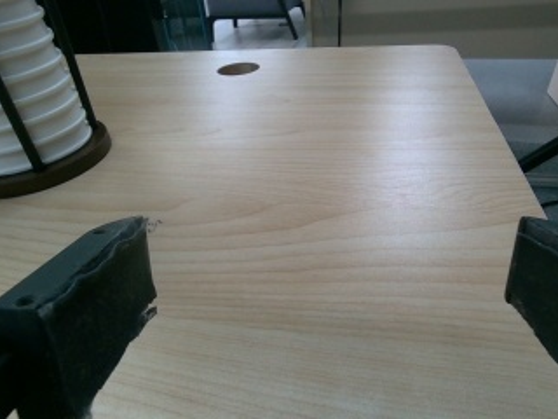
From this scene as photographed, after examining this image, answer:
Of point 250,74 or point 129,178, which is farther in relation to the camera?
point 250,74

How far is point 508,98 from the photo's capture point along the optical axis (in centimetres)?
195.0

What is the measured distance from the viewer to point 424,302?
0.515 ft

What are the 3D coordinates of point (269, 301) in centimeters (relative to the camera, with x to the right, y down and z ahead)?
(-0.4, 4.0, 16.6)

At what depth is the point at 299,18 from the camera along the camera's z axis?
3.561m

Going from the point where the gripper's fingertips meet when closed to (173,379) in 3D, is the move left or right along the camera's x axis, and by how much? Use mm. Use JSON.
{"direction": "left", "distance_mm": 53}

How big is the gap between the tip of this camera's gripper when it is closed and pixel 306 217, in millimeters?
99

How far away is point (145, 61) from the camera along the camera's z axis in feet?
1.686

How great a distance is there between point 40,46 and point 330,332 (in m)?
0.246

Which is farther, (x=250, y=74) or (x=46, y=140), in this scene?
(x=250, y=74)

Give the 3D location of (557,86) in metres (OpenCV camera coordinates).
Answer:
(1.430, -0.633, 1.865)

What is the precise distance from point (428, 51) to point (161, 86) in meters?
0.314

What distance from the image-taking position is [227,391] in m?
0.135

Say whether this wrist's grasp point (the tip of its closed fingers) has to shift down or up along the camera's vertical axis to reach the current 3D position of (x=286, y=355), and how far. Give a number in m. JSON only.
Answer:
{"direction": "down", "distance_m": 0.049}

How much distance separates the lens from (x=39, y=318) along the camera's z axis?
0.191 ft

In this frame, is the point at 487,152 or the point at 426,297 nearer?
the point at 426,297

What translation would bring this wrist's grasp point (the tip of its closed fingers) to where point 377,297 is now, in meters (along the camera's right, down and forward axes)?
(0.028, 0.032, 0.050)

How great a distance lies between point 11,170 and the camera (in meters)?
0.256

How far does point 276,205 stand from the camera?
223mm

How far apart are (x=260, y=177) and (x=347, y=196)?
0.199 ft

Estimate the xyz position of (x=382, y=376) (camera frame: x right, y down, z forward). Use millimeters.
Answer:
(37, 60, 134)

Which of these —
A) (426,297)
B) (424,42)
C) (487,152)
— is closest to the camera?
(426,297)

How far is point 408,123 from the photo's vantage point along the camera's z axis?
0.293 meters

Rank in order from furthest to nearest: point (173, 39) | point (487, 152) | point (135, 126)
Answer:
1. point (173, 39)
2. point (135, 126)
3. point (487, 152)

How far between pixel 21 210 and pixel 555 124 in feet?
6.828

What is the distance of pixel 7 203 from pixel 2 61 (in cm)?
8.7

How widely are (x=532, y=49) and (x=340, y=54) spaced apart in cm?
136.9
